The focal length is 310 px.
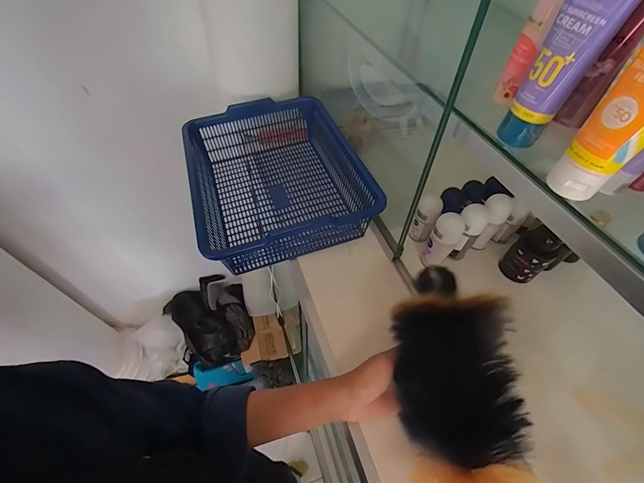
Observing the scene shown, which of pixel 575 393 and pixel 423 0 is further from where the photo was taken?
pixel 423 0

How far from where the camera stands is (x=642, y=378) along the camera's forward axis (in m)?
0.38

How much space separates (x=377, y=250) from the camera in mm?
505

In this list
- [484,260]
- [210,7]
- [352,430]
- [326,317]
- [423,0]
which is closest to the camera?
[352,430]

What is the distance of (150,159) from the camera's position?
40.55 inches

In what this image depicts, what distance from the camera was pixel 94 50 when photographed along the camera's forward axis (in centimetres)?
49.1

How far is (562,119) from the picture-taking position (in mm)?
271

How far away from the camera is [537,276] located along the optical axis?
1.602ft

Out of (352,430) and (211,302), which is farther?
(211,302)

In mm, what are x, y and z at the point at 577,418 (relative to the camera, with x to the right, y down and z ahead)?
(306, 212, 369)

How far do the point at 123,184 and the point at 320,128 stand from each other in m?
0.81

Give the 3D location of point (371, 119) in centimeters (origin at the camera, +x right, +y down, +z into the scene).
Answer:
(11.1, -27.3, 69.3)

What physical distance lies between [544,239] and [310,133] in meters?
0.48

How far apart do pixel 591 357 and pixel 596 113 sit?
1.160 feet

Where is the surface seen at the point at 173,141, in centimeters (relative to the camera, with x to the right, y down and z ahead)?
(-47.6, -32.2, 99.0)

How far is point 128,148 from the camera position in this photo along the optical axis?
0.94 meters

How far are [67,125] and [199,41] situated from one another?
424mm

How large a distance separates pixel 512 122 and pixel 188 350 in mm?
1318

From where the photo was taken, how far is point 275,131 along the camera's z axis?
0.67 meters

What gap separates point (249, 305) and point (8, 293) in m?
0.82

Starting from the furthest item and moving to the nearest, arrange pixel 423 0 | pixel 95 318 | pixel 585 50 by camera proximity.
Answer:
pixel 95 318 → pixel 423 0 → pixel 585 50

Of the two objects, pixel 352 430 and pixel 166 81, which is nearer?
pixel 352 430

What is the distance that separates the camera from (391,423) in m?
0.35
